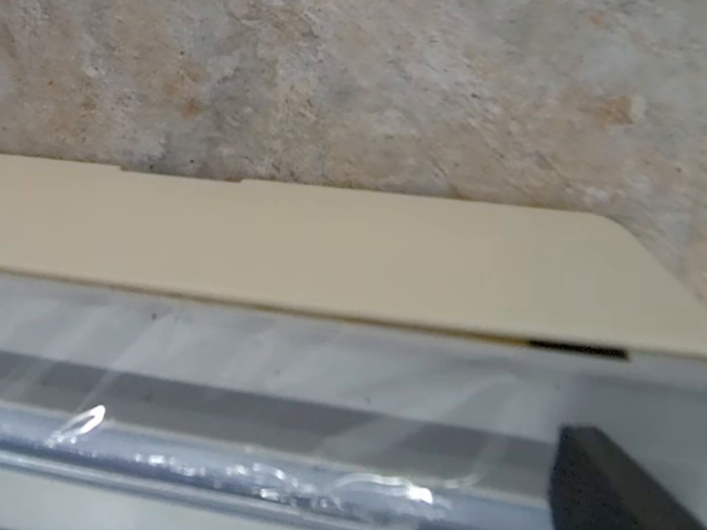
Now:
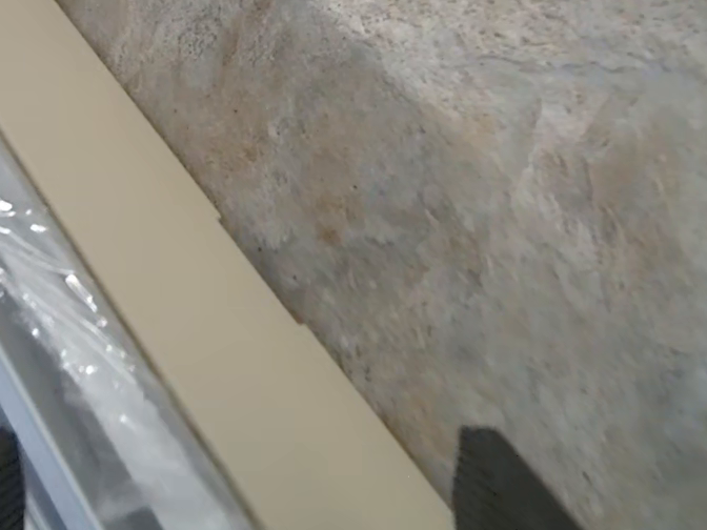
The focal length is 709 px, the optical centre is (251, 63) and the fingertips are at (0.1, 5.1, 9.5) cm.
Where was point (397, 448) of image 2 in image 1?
[358, 192]
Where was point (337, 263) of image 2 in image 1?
[212, 120]
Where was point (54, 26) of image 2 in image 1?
out of view
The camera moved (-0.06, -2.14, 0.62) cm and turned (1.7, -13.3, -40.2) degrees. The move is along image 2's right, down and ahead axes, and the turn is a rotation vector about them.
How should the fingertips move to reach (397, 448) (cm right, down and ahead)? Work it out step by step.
Same point in image 1: (358, 192)
Lens distortion: small, but non-square pixels can throw off triangulation
Depth by eye ≈ 14.8 cm
Right of the camera ≈ 3.1 cm
Down from the camera ≈ 7.5 cm
From the fingertips = (right, down, depth) - fingertips = (3.1, 7.5, 14.8) - (0.1, 5.1, 9.5) = (3.0, 2.4, 5.3) cm
Is that point where the fingertips would close? no
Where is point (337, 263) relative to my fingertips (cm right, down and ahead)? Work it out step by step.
Same point in image 1: (212, 120)
Lens distortion: small, but non-square pixels can throw off triangulation
Depth by eye ≈ 16.4 cm
Right of the camera ≈ 2.0 cm
Down from the camera ≈ 4.3 cm
From the fingertips = (right, down, depth) - fingertips = (2.0, 4.3, 16.4) - (0.1, 5.1, 9.5) = (1.9, -0.8, 6.9) cm
Is that point where the fingertips would close? no
